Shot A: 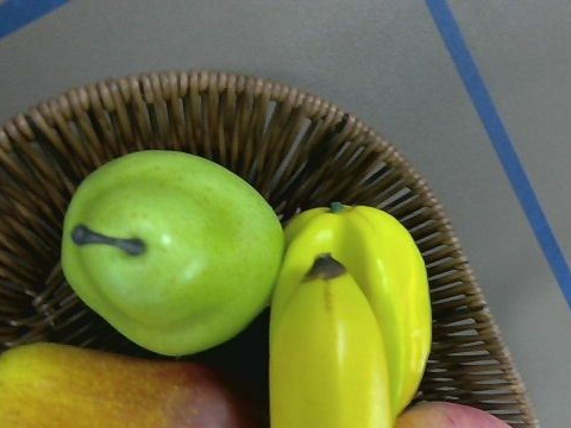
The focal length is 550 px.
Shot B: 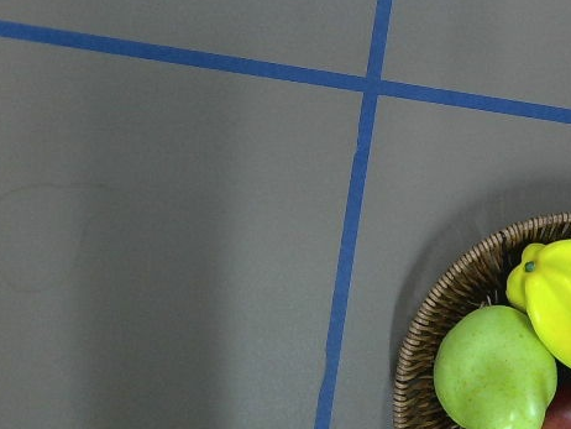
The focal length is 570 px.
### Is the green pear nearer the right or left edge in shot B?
right

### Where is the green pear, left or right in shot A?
left

